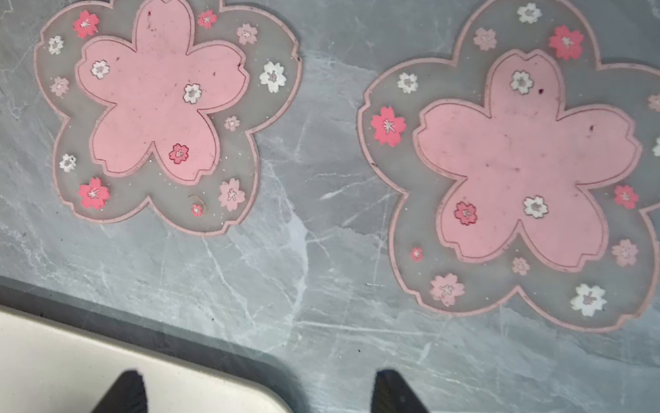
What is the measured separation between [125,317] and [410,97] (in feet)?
0.623

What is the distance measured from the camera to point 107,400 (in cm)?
8.2

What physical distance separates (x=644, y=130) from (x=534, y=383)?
123mm

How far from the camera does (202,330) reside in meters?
0.242

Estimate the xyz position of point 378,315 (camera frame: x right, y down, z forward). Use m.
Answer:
(0.022, 0.050, 0.241)

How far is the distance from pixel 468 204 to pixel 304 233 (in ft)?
0.271

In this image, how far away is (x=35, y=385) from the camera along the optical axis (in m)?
0.242

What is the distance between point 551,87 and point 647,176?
0.186ft

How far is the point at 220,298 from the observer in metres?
0.240

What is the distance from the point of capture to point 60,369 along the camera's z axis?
241mm

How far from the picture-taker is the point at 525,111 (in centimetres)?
23.0

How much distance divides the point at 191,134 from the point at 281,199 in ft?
0.194

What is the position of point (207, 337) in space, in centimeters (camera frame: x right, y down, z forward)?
(-6.7, 6.5, 24.2)

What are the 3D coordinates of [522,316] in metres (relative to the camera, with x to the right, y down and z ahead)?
(0.090, 0.047, 0.241)

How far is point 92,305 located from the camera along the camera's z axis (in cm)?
24.1

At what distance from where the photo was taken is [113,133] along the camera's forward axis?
23.1cm

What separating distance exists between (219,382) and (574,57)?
229mm

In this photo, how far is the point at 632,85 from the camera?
0.230 meters
